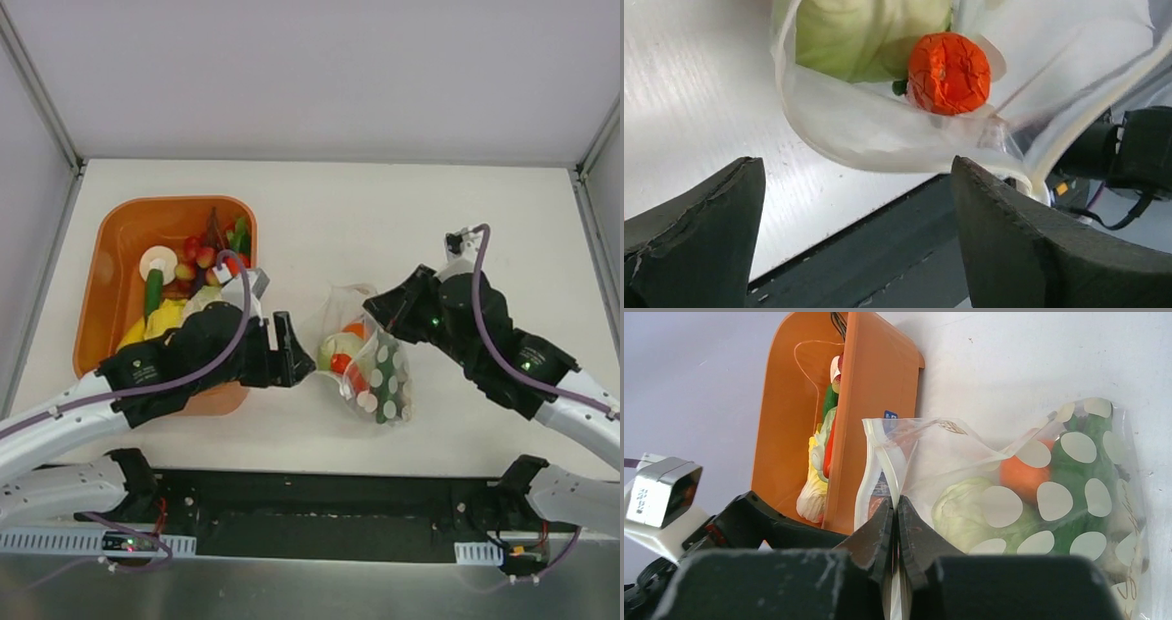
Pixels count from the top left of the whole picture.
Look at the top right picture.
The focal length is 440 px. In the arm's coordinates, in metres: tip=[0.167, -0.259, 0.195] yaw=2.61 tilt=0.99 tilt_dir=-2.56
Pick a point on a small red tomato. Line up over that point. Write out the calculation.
Small red tomato: pixel (947, 72)
Going straight down, the gripper lands at: (711, 136)
Error right in the image ≈ 0.060 m
Error up in the image ≈ 0.036 m
Image right, in the arm's axes = (cos(yaw), sin(yaw)) = (cos(2.61), sin(2.61)) = (-0.862, 0.507)
Image up, in the arm's axes = (-sin(yaw), cos(yaw)) = (-0.507, -0.862)
Move = error right × image right + error up × image up = 0.060 × (-0.862, 0.507) + 0.036 × (-0.507, -0.862) = (-0.070, -0.001) m
Goal = tip + move = (0.167, -0.259) + (-0.070, -0.001) = (0.097, -0.260) m
Distance to move = √((-0.070)² + (-0.001)²) = 0.070 m
Lined up to begin with (within 0.02 m)? 0.070 ≥ 0.02, so no
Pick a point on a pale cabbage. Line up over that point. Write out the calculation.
Pale cabbage: pixel (872, 1)
Going straight down, the gripper lands at: (711, 136)
Error right in the image ≈ 0.038 m
Error up in the image ≈ 0.070 m
Image right, in the arm's axes = (cos(yaw), sin(yaw)) = (cos(2.61), sin(2.61)) = (-0.862, 0.507)
Image up, in the arm's axes = (-sin(yaw), cos(yaw)) = (-0.507, -0.862)
Move = error right × image right + error up × image up = 0.038 × (-0.862, 0.507) + 0.070 × (-0.507, -0.862) = (-0.068, -0.041) m
Goal = tip + move = (0.167, -0.259) + (-0.068, -0.041) = (0.099, -0.300) m
Distance to move = √((-0.068)² + (-0.041)²) = 0.079 m
Lined up to begin with (within 0.02 m)? 0.079 ≥ 0.02, so no
